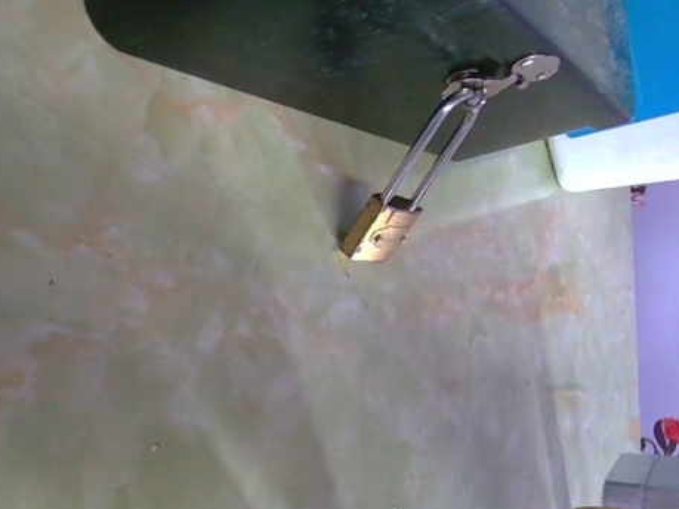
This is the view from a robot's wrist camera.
Q1. In the camera image, which way should you move to go from the padlock @ (380, 230) toward the clasp @ (536, 68), right or left?
A1. right

Q2. To tow the clasp @ (536, 68) farther from the padlock @ (380, 230), which way should the robot drag it, left or right?
A2. right

Q3. Which of the padlock @ (380, 230) or the clasp @ (536, 68) would a wiper moving upward from the image's bottom border reach sooner?
A3. the padlock

Q4. Which of the padlock @ (380, 230) or the clasp @ (536, 68) sits with a smaller gap to the image's upper border?
A4. the clasp

